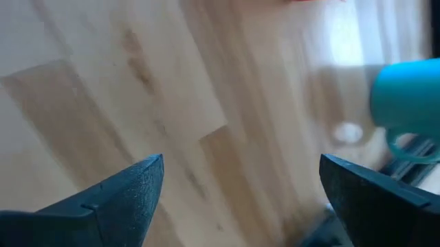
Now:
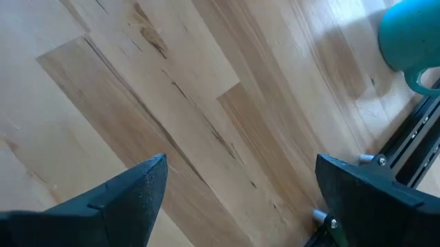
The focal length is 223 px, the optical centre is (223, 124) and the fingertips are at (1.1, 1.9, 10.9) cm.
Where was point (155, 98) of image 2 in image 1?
[133, 135]
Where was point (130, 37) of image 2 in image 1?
[117, 66]
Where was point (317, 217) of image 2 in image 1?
out of view
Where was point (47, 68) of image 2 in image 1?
[12, 91]
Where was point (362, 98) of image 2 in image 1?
[342, 147]
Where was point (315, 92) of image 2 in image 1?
[298, 139]
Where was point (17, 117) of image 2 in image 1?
out of view
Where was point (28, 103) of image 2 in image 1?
out of view
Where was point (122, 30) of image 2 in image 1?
[108, 58]
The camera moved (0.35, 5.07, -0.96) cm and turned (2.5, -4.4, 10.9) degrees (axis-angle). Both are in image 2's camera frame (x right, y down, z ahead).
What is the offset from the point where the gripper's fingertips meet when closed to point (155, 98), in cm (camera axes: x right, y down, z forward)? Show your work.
Match in image 1: (133, 135)
Lens distortion: small
Without the rotation = (133, 135) rotated by (-2.5, 4.4, -10.9) degrees = (156, 159)
Parallax in y = 159 - 98 = 61 px
Pixels from centre = 159 - 124 = 35 px
Depth = (focal length * move down - pixels from centre * move ahead) / parallax = (223 * 5.07 - 35 * (-0.96)) / 61 = (1130.61 - (-33.6)) / 61 = 1164.21 / 61 = 19.1 cm
Right of the camera = (x - centre x) * depth / focal length = (155 - 223) * 19.1 / 223 = -5.8 cm
Down from the camera = (y - centre y) * depth / focal length = (98 - 124) * 19.1 / 223 = -2.2 cm
Offset = (right, down, depth) - fingertips = (-5.8, -2.2, 19.1) - (1.1, 1.9, 10.9) = (-6.9, -4.1, 8.2) cm
Would closing now pinch that exact spot? no
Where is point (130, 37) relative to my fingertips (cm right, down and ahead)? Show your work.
Match in image 1: (117, 66)
Lens distortion: small
Without the rotation = (117, 66) rotated by (-2.5, 4.4, -10.9) degrees = (130, 97)
Parallax in y = 97 - 37 = 60 px
Pixels from centre = 97 - 124 = -27 px
Depth = (focal length * move down - pixels from centre * move ahead) / parallax = (223 * 5.07 - (-27) * (-0.96)) / 60 = (1130.61 - 25.92) / 60 = 1104.69 / 60 = 18.4 cm
Right of the camera: about -7.7 cm
Down from the camera: about -7.3 cm
Offset = (right, down, depth) - fingertips = (-7.7, -7.3, 18.4) - (1.1, 1.9, 10.9) = (-8.8, -9.2, 7.5) cm
Would closing now pinch that exact spot? no
